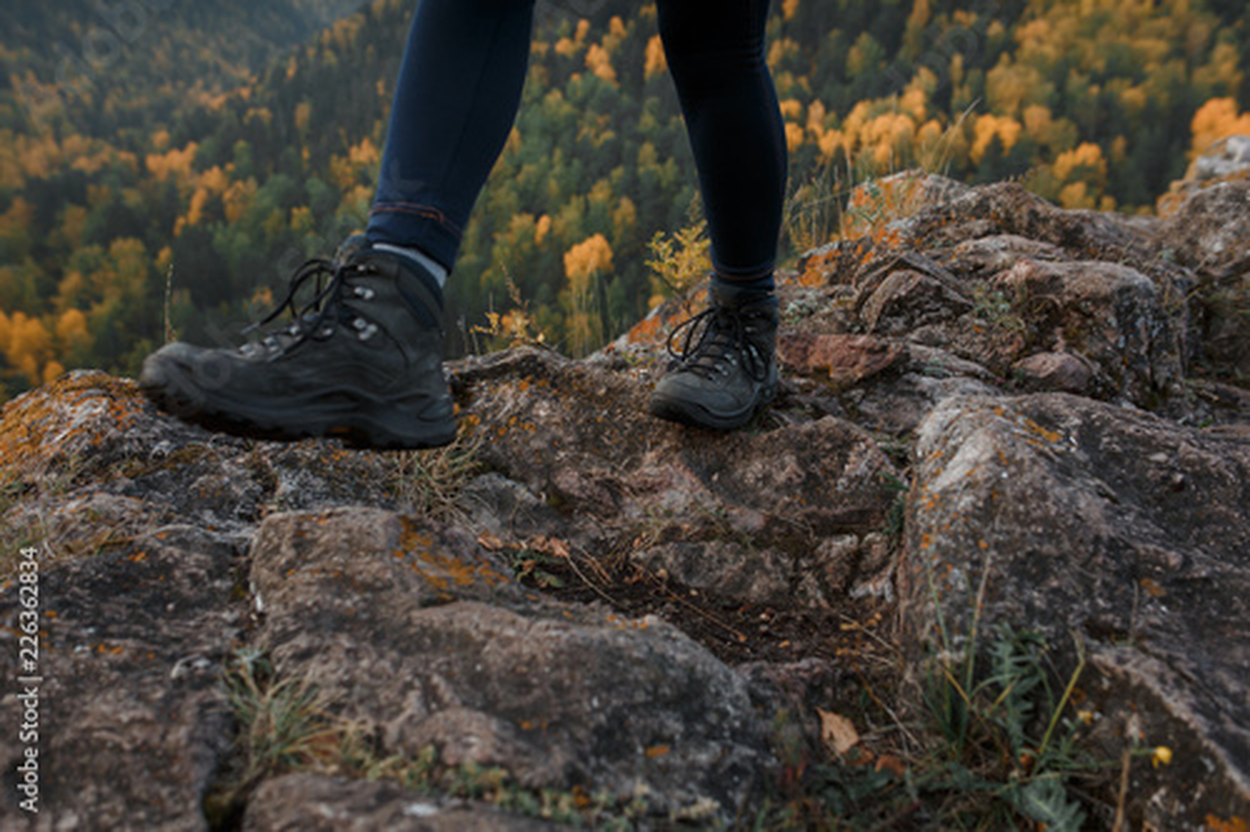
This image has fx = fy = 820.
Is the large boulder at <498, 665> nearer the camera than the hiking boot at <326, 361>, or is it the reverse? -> The large boulder, by the look of it.
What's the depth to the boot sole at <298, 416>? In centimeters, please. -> The boot sole at <298, 416> sits about 73.7 cm away.
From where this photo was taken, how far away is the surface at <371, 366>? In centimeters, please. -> Its depth is about 77.2 cm.
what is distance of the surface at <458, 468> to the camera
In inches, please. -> About 40.0 in.
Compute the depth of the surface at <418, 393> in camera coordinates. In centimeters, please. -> Somewhere near 79.7 cm.
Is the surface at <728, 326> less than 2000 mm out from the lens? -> yep
